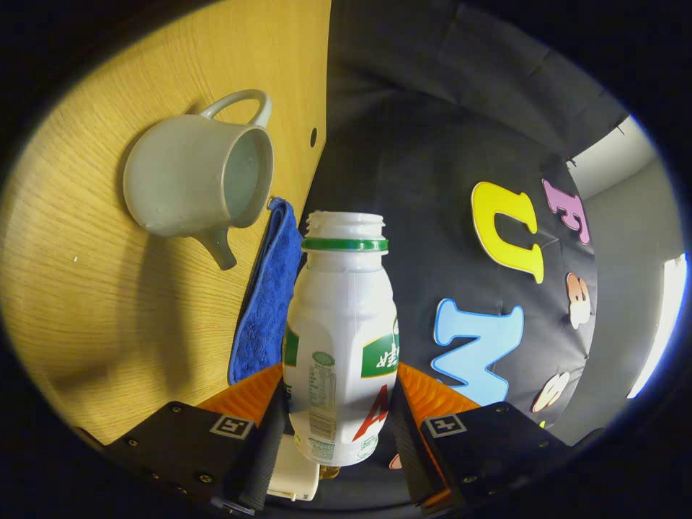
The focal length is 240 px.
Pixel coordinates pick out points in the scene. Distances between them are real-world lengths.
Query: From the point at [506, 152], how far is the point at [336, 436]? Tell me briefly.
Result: About 36.9 inches, straight-line.
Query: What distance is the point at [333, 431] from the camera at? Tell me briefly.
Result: 3.3 inches.
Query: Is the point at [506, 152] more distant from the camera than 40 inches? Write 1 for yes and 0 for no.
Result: 0
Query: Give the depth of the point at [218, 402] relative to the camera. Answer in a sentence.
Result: The point at [218, 402] sits about 2.8 inches away.
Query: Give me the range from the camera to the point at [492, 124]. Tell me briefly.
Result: Looks like 22.6 inches.
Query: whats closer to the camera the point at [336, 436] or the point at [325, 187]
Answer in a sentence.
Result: The point at [336, 436] is nearer the lens.
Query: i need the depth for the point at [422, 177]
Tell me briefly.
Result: Looks like 22.1 inches.
